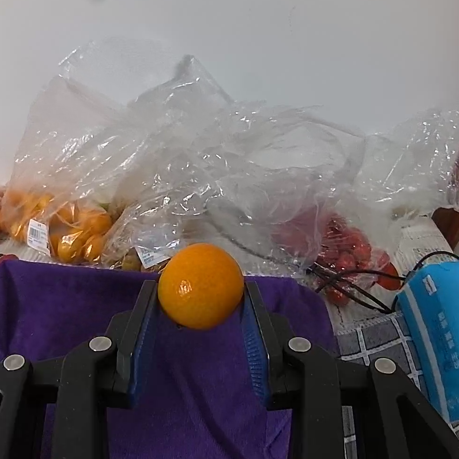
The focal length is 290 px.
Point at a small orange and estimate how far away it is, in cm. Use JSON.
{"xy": [200, 285], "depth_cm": 10.1}
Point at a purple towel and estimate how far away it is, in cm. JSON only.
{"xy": [198, 442], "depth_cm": 17.7}
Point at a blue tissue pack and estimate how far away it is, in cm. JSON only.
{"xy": [436, 327], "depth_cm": 18.0}
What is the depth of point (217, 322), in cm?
10.1
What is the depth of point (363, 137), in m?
0.34
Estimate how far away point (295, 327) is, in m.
0.23
